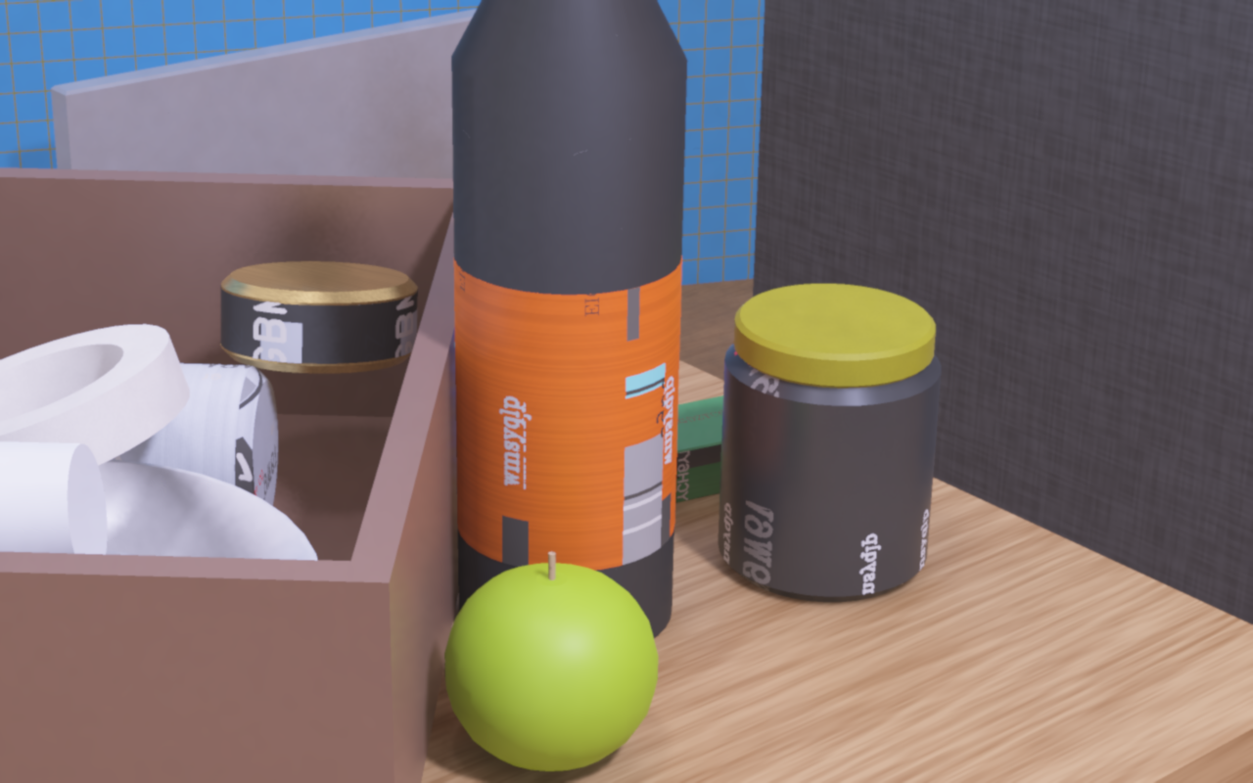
Of the two, the surface at (x=796, y=523) and the surface at (x=109, y=293), which is closest to the camera? Answer: surface at (x=796, y=523)
What's the depth to the surface at (x=665, y=73) (mm)? Number only. Answer: 848
Estimate the camera's range to the can at (x=318, y=316). [mm] Number only. Answer: 979
From the camera's point of view, is the surface at (x=108, y=290) or the surface at (x=1057, y=621) farther away? Answer: surface at (x=108, y=290)
